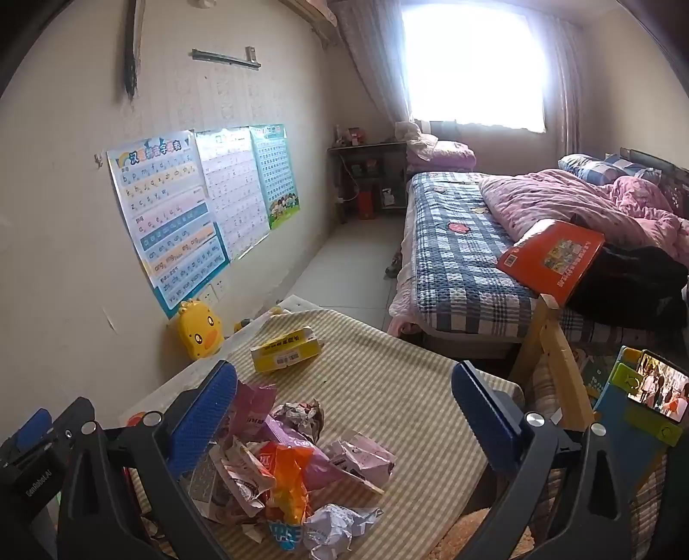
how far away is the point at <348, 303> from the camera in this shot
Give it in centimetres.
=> It's roughly 139.9 centimetres from the lens.
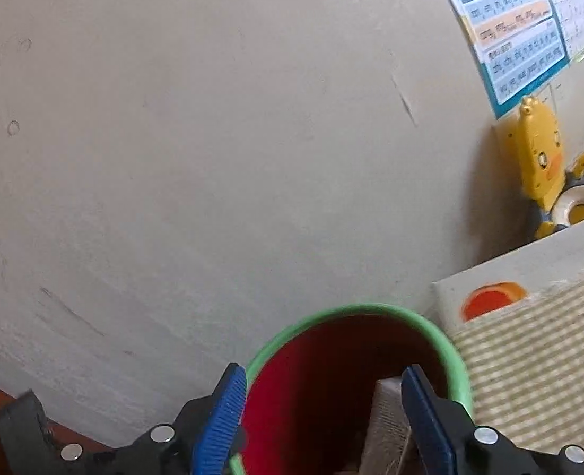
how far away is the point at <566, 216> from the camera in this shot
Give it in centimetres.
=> It's roughly 54.5 centimetres from the lens.
